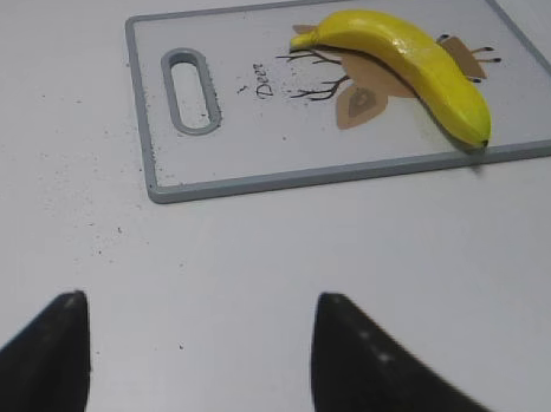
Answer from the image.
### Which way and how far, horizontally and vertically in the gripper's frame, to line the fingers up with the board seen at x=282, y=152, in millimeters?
right 67, down 64

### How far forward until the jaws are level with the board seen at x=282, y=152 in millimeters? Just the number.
329

